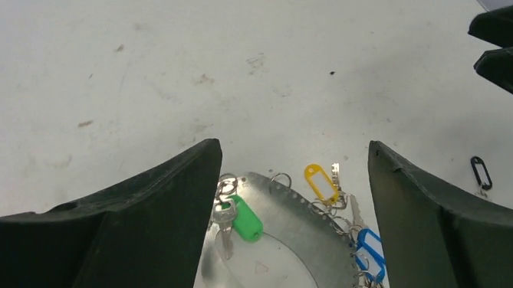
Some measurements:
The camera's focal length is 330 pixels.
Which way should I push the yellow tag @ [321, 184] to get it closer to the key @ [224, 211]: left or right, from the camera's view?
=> Left
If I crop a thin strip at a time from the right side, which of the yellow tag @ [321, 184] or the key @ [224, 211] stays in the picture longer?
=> The key
